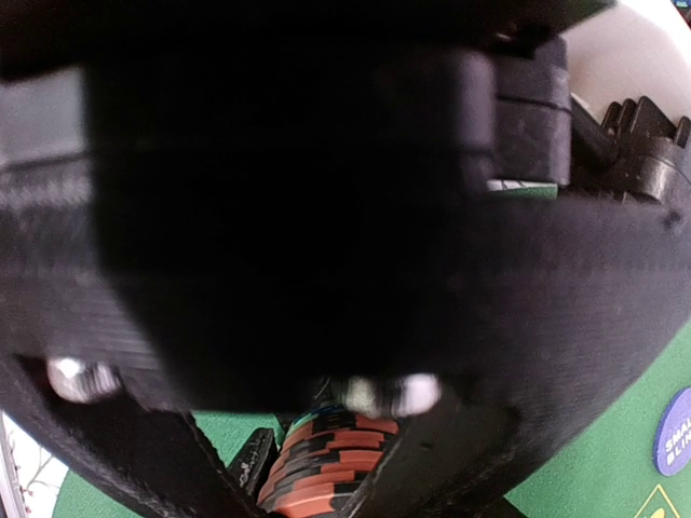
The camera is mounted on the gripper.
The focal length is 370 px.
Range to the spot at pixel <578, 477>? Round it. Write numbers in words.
eleven centimetres
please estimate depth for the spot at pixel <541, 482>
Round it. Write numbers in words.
eleven centimetres
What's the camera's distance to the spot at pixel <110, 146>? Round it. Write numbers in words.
two centimetres
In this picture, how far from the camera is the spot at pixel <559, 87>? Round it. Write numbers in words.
three centimetres
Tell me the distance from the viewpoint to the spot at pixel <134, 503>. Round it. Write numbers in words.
three centimetres
